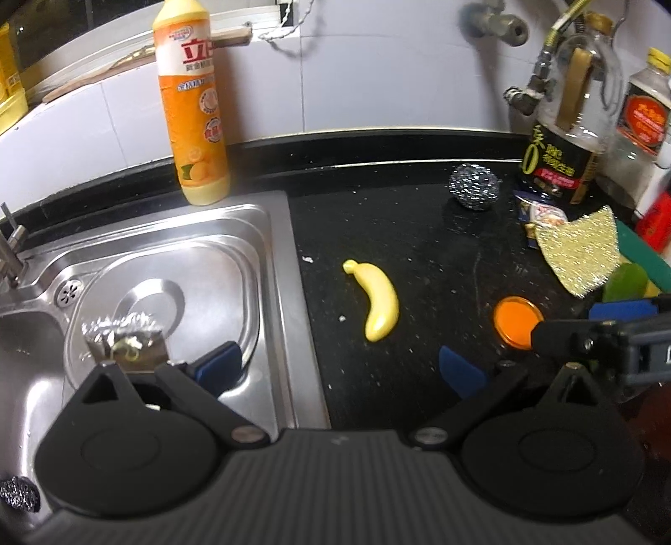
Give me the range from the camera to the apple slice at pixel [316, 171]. This photo doesn't show any apple slice.
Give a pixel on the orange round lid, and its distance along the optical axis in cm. [517, 322], 22.0 cm
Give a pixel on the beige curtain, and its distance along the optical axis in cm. This image doesn't seem to have a beige curtain in it.
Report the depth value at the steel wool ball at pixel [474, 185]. around 29.3 cm
